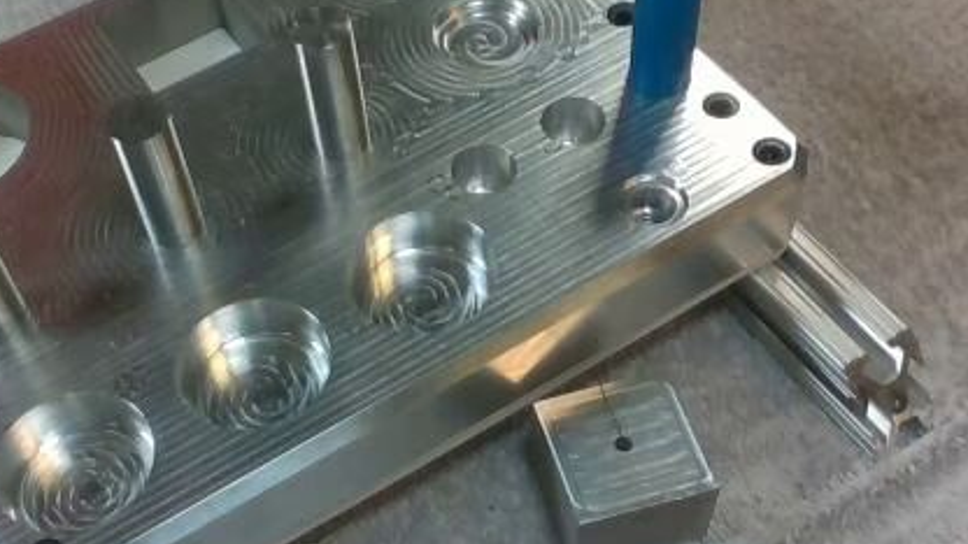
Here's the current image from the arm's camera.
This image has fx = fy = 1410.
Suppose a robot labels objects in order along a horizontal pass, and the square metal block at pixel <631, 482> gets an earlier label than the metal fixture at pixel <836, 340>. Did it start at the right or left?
left
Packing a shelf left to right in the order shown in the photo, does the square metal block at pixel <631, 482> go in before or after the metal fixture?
before
